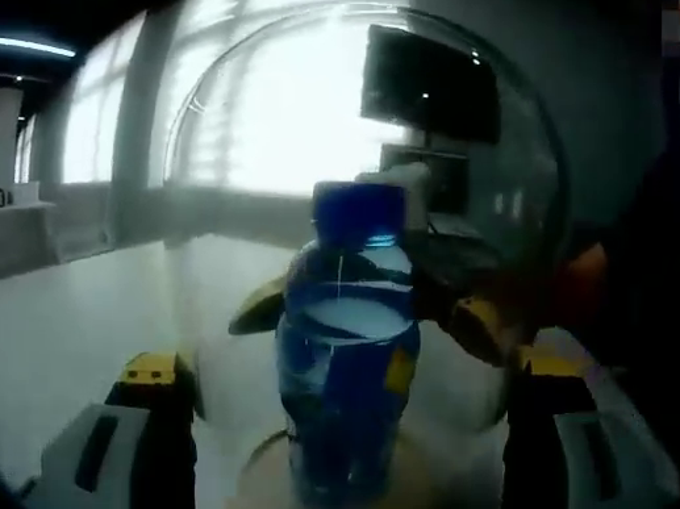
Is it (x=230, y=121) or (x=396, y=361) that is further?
(x=230, y=121)

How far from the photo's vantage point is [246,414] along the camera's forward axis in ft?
0.784

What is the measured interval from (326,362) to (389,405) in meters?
0.035

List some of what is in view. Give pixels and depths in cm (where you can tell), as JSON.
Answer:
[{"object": "clear dome cover", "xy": [522, 154]}, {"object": "Mizone bottle", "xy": [347, 351], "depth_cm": 9.8}]

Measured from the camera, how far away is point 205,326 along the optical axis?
403 mm

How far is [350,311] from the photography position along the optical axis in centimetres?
10.1

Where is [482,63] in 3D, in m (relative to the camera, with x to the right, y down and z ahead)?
(0.556, -0.744, 0.802)

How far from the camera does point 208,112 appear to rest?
1.444 m

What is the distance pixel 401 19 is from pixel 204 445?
5.559 ft

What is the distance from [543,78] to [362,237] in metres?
1.472

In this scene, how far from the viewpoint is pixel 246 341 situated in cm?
38.2

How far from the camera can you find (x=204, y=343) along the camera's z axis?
1.163ft

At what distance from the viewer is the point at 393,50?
738 millimetres

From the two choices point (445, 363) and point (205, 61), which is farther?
point (205, 61)

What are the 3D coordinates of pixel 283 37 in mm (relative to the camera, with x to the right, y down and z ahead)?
(-348, -1250, 1238)

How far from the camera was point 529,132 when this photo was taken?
91.1 centimetres

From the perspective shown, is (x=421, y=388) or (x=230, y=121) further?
(x=230, y=121)

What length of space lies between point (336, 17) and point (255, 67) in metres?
0.552
